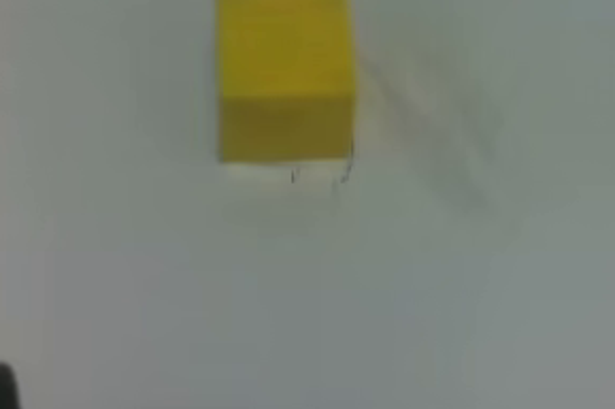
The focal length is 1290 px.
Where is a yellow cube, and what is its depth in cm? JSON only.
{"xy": [288, 54], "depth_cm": 36.2}
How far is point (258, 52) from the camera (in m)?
0.361
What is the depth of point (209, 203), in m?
0.378
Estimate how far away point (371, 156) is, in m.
0.390
